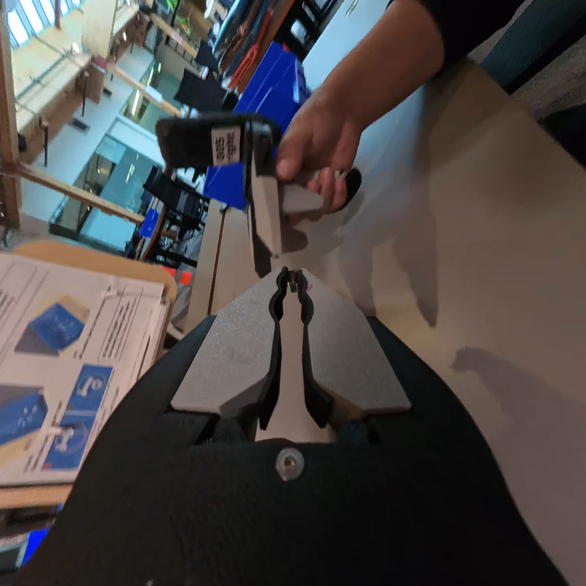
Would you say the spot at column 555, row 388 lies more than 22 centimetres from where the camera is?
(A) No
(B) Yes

A

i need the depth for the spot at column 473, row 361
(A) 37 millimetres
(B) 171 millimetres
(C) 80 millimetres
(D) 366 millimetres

B

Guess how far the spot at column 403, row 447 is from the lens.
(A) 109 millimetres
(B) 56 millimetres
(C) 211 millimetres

B

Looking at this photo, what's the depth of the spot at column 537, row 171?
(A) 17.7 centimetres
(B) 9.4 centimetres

A

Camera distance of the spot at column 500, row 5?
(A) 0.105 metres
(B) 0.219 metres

B

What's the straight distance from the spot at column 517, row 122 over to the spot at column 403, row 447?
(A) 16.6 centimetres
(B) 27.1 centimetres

B

